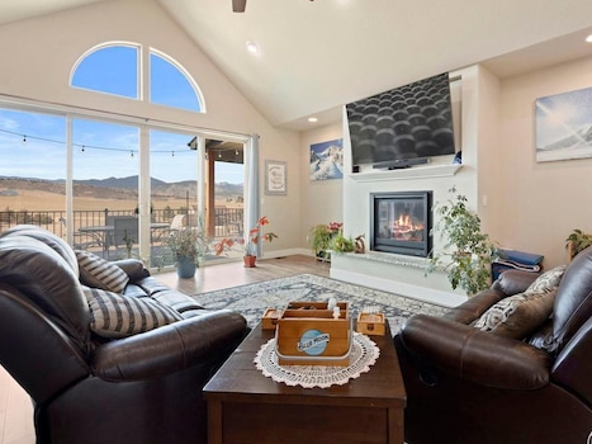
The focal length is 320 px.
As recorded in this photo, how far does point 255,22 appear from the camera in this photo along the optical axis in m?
4.27

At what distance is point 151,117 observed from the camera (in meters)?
5.10

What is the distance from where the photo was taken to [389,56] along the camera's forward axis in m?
3.63

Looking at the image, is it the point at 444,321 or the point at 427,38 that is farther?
the point at 427,38

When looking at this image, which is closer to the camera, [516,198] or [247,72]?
[516,198]

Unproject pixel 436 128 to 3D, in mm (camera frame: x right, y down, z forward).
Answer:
(1652, -1085, 3498)

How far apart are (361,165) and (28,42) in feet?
14.3

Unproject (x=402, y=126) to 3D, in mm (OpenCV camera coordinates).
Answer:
(1367, -1212, 3861)

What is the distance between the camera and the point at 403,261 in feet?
12.4

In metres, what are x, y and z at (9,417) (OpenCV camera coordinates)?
(-1.47, 1.03, 1.91)

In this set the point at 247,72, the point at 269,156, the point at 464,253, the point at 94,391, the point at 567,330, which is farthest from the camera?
the point at 269,156

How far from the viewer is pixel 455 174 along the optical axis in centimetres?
348

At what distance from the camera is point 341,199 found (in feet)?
19.2

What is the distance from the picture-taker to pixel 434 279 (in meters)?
3.44

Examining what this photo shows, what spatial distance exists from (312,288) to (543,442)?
3.09 m

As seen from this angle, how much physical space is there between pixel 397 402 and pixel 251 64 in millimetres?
5165

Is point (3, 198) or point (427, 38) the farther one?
point (3, 198)

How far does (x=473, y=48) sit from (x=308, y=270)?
3.64 m

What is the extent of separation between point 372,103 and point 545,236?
2.68 metres

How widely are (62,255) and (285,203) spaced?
4.97 m

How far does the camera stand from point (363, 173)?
14.4 ft

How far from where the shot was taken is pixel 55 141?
15.2 ft

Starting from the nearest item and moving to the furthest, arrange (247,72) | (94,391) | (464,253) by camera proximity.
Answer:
(94,391)
(464,253)
(247,72)
